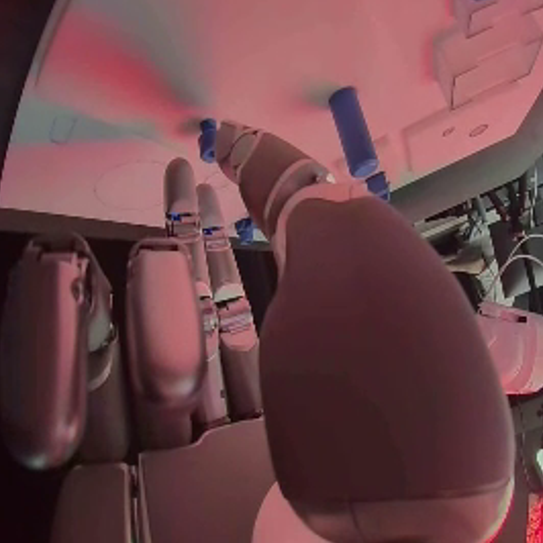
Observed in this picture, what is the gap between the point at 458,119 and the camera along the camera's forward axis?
0.190m

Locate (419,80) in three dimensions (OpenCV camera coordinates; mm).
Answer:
(98, -101, 149)

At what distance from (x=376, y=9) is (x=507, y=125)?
27.2 cm

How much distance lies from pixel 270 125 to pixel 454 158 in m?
0.273

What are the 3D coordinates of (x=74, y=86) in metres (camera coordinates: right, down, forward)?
(-0.086, -0.063, 0.091)

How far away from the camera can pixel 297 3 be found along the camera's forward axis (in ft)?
0.298

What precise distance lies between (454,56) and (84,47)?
0.183m

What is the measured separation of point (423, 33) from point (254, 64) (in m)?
0.094

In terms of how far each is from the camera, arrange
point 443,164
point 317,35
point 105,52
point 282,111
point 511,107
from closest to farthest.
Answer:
point 105,52 < point 317,35 < point 282,111 < point 511,107 < point 443,164

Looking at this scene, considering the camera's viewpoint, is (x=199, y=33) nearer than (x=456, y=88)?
Yes

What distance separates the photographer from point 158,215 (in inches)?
9.21

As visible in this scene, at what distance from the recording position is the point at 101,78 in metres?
0.093

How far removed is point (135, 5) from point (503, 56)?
0.631 ft

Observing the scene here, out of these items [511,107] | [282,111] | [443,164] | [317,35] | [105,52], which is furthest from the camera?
[443,164]

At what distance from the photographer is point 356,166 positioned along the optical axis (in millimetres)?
129

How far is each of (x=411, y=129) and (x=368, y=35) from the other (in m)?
0.117

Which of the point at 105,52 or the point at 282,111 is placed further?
the point at 282,111

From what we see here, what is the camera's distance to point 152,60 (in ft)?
0.315

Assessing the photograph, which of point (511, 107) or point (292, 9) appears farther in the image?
point (511, 107)

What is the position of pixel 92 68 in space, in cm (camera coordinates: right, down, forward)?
(-7.4, -6.6, 8.7)

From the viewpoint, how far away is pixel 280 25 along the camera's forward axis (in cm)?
10.0

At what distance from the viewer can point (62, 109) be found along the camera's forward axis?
0.098 m

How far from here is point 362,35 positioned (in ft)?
0.365
